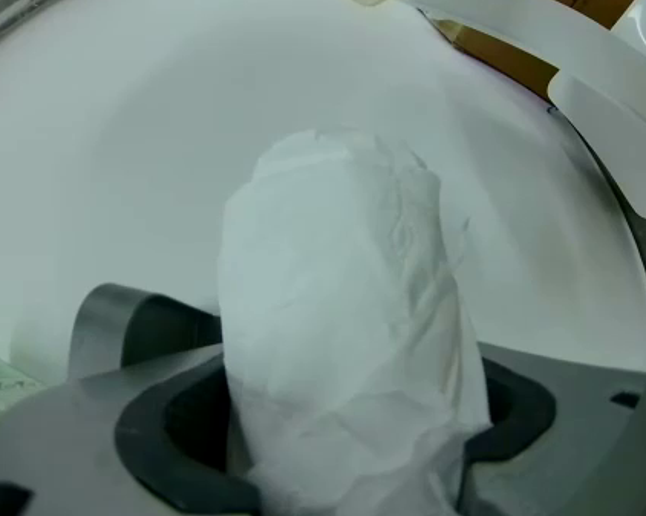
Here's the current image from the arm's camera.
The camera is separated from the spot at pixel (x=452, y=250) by 7.6 in.
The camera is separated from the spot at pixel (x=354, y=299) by 2.5 in.
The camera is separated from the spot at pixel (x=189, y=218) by 6.2 in.
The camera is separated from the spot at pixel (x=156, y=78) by 7.5 in.
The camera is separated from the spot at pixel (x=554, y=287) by 8.1 in.
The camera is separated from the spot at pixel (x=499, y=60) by 13.6 in.
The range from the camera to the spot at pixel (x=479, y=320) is 7.0 in.
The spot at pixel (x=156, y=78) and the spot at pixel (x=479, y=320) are 16.7 in apart.
